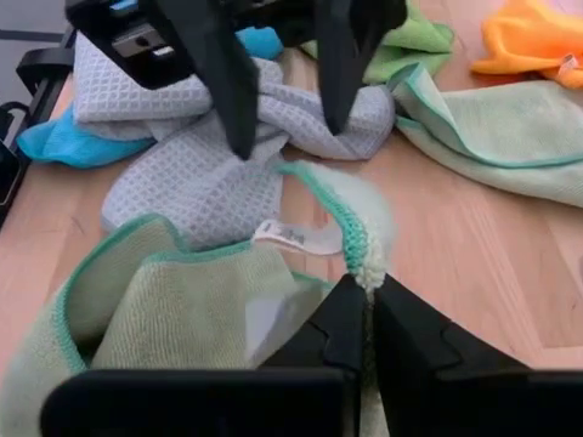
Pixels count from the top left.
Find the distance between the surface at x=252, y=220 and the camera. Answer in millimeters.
283 mm.
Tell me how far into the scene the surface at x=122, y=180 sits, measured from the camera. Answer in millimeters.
289 mm.
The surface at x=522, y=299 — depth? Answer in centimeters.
27.1 cm.
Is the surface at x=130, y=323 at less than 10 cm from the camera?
No.
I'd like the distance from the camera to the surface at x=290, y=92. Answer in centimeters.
30.9 cm.
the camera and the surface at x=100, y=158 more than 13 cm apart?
Yes.
